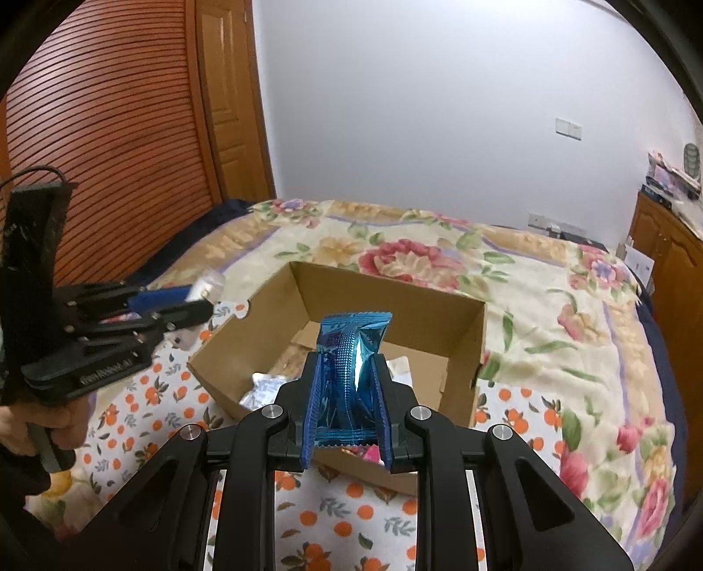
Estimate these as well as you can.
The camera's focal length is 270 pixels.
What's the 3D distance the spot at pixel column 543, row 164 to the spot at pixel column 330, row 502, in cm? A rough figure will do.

roughly 173 centimeters

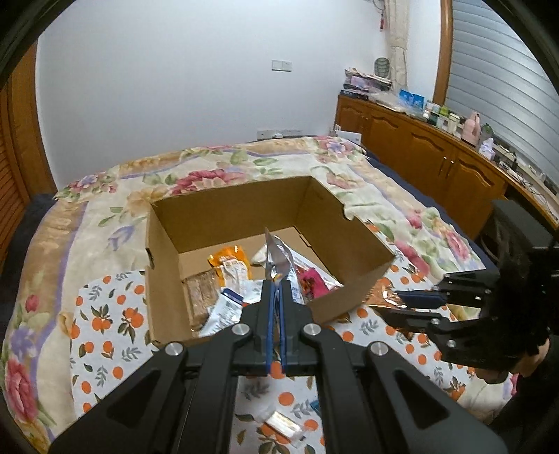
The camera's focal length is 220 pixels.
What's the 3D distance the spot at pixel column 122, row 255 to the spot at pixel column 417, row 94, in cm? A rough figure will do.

roughly 204 centimeters

